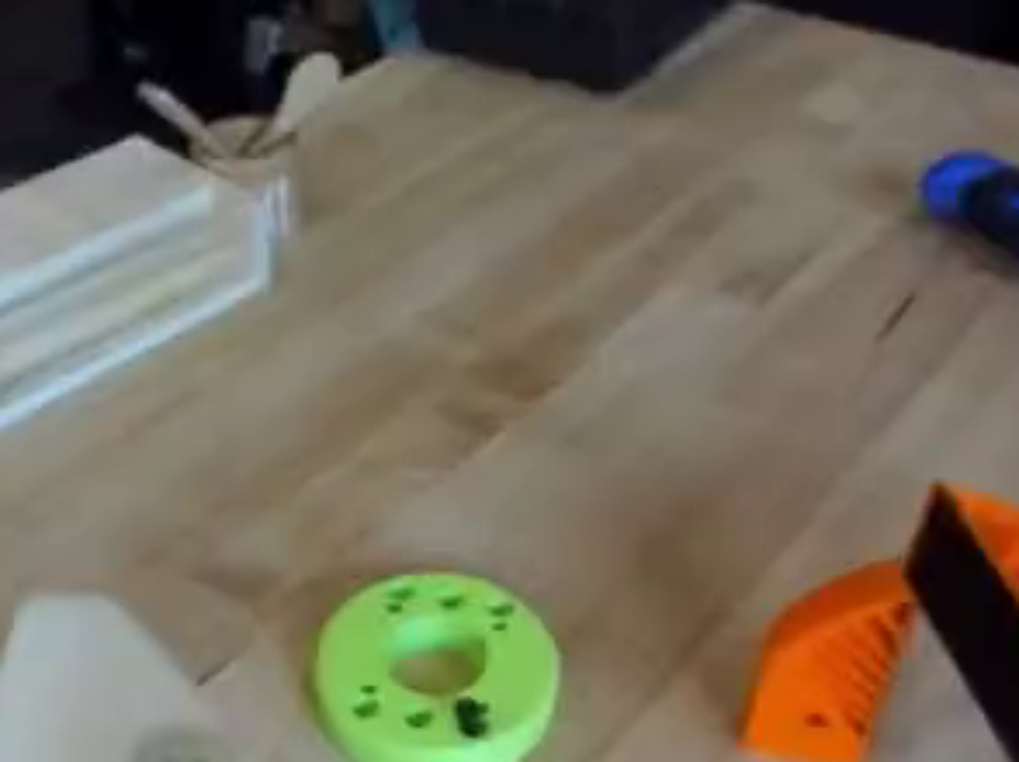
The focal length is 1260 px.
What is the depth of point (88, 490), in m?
0.561
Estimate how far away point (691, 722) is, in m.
0.454
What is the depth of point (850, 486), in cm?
54.9
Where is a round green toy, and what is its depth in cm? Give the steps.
Pixel: (434, 652)
Edge pixels: (317, 678), (556, 678)
Apparent size = 556 - 317 = 239 px
Actual size ≈ 8.5 cm
Distance from the camera = focal length × actual size / apparent size = 1260 × 8.5 / 239 = 44.8 cm
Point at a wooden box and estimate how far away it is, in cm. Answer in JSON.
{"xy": [25, 292], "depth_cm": 60.2}
